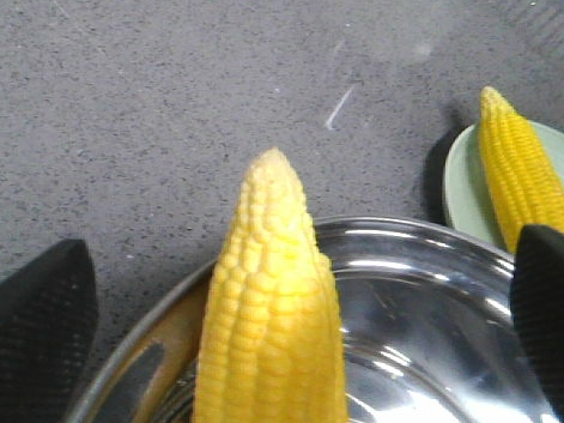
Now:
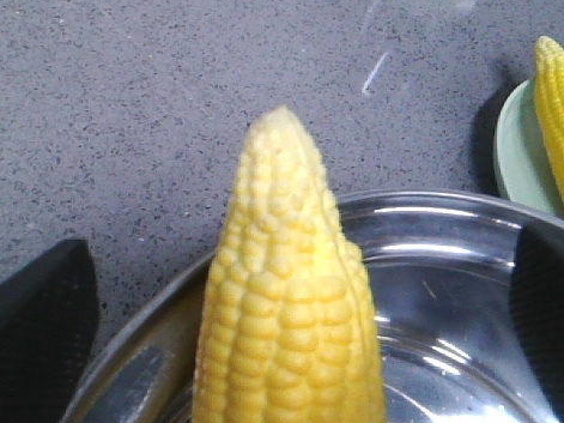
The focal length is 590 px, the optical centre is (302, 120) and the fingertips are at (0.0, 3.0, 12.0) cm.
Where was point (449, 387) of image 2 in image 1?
[392, 386]
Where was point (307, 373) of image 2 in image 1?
[289, 349]
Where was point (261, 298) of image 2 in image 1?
[256, 292]
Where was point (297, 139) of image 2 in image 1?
[285, 173]
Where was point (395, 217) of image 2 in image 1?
[356, 238]
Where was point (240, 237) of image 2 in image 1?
[240, 246]
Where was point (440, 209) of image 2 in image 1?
[393, 232]
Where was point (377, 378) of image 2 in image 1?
[340, 359]
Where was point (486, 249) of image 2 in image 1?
[428, 267]
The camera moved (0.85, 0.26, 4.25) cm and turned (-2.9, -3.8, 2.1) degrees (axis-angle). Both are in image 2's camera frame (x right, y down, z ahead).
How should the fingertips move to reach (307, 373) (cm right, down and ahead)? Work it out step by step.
In image 1: (289, 349)
Lens distortion: small
With the camera's turn undone = (289, 349) rotated by (2.9, 3.8, -2.1) degrees = (336, 315)
Parallax in y = 315 - 373 = -58 px
Pixels from centre = 315 - 120 = 195 px
Depth = (focal length · move down - pixels from centre · move ahead) / parallax = (590 · 0.26 - 195 · 4.25) / (-58) = (153.4 - 828.75) / (-58) = -675.35 / (-58) = 11.6 cm
Right of the camera = (x - centre x) · depth / focal length = (307 - 302) · 11.6 / 590 = 0.1 cm
Down from the camera = (y - centre y) · depth / focal length = (373 - 120) · 11.6 / 590 = 5.0 cm
From the fingertips = (right, down, depth) - fingertips = (0.1, 5.0, 11.6) - (0.0, 3.0, 12.0) = (0.1, 2.0, -0.4) cm
If I closed now, would that point be between the fingertips? maybe
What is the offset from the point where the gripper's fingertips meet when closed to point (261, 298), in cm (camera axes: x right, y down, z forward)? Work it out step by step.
In image 1: (256, 292)
Lens distortion: small
With the camera's turn undone = (256, 292) rotated by (2.9, 3.8, -2.1) degrees = (301, 260)
Parallax in x = 301 - 261 = 40 px
Pixels from centre = 301 - 302 = -1 px
Depth = (focal length · move right - pixels from centre · move ahead) / parallax = (590 · 0.85 - (-1) · 4.25) / 40 = (501.5 - (-4.25)) / 40 = 505.75 / 40 = 12.6 cm
Right of the camera = (x - centre x) · depth / focal length = (261 - 302) · 12.6 / 590 = -0.9 cm
Down from the camera = (y - centre y) · depth / focal length = (298 - 120) · 12.6 / 590 = 3.8 cm
From the fingertips = (right, down, depth) - fingertips = (-0.9, 3.8, 12.6) - (0.0, 3.0, 12.0) = (-0.9, 0.8, 0.6) cm
If I closed now, would that point be between the fingertips? maybe
